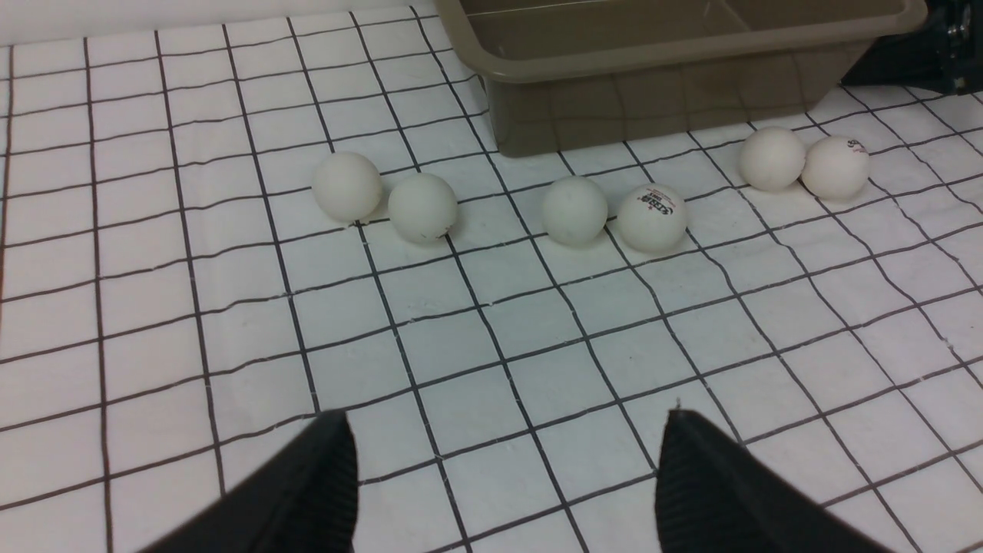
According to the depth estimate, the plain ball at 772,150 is 18 inches from the camera.
